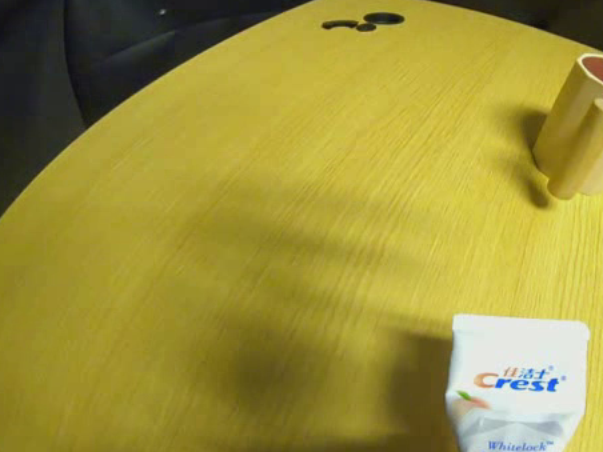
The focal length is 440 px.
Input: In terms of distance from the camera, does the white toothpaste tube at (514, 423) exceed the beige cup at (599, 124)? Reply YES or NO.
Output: NO
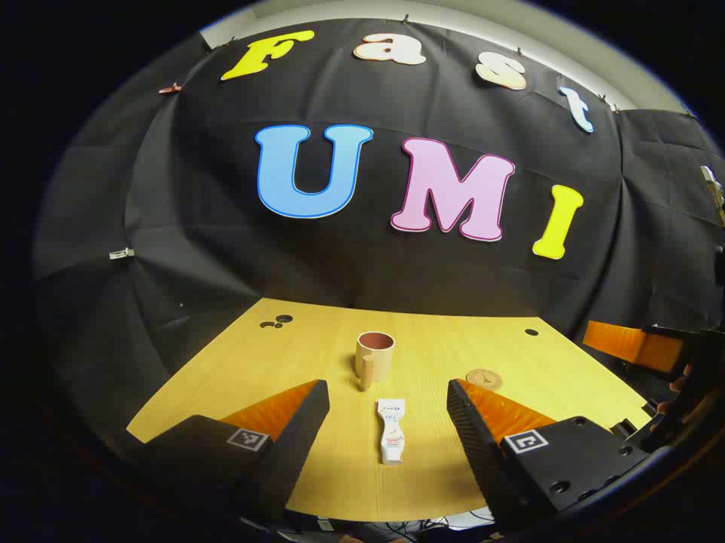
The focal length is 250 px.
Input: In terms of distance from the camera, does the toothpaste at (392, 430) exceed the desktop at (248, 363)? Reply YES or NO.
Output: NO
